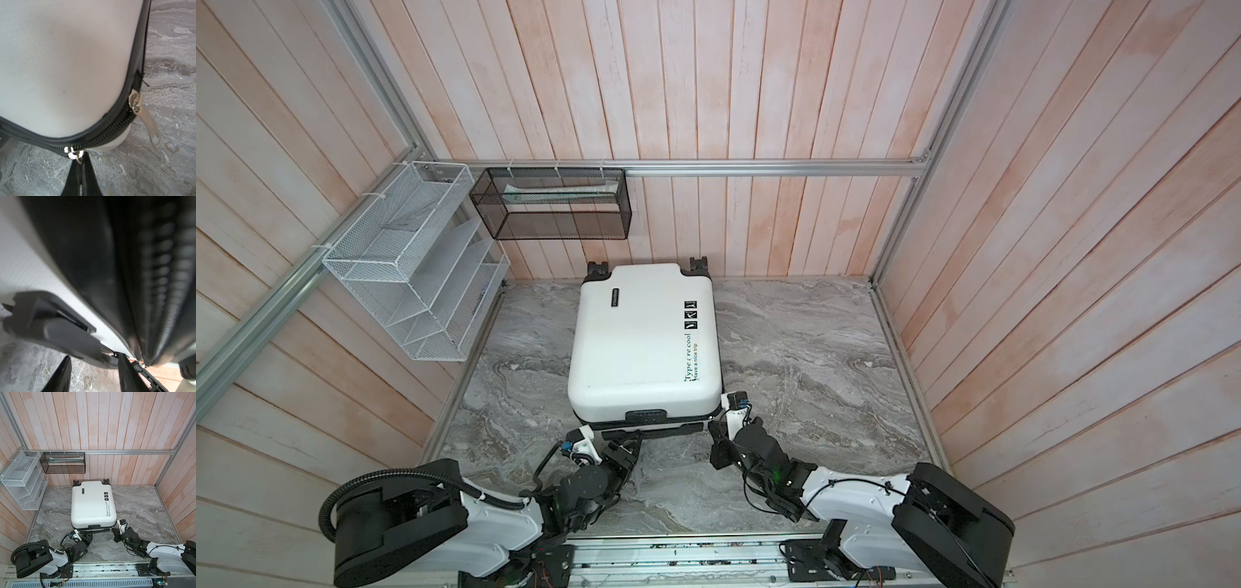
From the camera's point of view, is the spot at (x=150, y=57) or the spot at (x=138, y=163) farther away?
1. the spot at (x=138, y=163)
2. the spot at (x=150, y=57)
2. the spot at (x=150, y=57)
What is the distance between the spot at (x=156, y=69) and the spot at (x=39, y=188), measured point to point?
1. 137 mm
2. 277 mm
2. 277 mm
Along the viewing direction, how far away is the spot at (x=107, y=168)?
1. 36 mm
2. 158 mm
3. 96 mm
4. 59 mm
2. 158 mm
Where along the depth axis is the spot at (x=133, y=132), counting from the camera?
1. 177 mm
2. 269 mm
1. 177 mm
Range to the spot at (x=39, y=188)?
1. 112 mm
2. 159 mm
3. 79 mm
2. 159 mm
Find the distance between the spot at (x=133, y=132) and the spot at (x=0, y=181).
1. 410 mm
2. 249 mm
2. 249 mm
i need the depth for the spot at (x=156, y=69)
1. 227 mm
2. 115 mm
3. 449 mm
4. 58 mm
1. 227 mm
